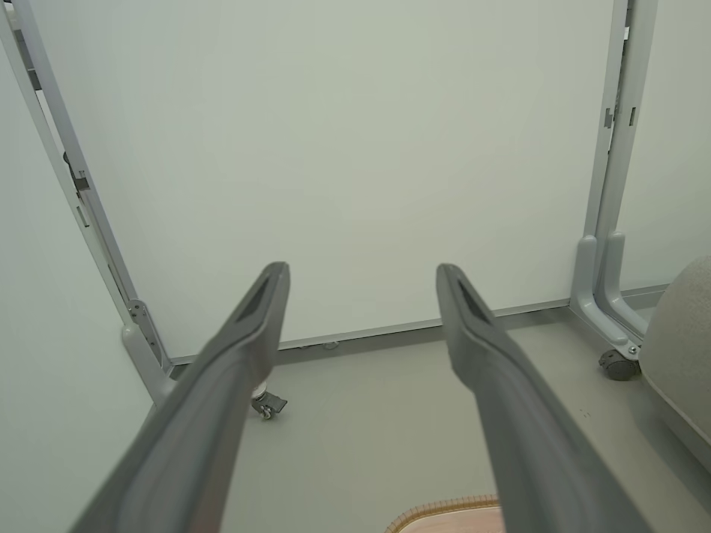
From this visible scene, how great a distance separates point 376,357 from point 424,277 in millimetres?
227

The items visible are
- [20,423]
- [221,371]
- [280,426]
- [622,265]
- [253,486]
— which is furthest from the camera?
[622,265]

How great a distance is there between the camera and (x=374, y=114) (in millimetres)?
640

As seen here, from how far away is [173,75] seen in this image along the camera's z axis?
1.887ft

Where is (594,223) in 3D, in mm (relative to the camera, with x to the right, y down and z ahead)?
(515, -92, 786)

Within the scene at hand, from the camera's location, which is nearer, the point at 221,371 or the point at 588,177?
the point at 221,371

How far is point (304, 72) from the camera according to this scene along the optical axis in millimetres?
598

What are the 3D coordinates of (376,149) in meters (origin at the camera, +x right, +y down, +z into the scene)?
(0.038, -0.214, 0.667)

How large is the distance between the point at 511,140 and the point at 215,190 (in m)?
0.558

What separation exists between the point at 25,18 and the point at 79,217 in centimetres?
30.7

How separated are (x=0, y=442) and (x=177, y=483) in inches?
20.02

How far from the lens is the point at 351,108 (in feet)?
2.070

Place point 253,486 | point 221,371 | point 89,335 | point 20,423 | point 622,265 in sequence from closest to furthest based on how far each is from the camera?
point 221,371, point 20,423, point 89,335, point 253,486, point 622,265

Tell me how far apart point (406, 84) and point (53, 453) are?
29.31 inches

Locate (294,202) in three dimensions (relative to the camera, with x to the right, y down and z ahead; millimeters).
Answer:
(-114, -120, 692)

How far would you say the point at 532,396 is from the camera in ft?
0.226

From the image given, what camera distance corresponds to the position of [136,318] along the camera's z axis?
0.752m

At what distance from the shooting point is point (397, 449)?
2.160 feet

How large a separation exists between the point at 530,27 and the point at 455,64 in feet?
0.462

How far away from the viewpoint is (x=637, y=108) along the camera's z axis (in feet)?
2.248

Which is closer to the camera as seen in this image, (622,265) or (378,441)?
(378,441)

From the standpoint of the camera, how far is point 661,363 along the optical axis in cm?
55.4

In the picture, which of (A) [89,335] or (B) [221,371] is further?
(A) [89,335]
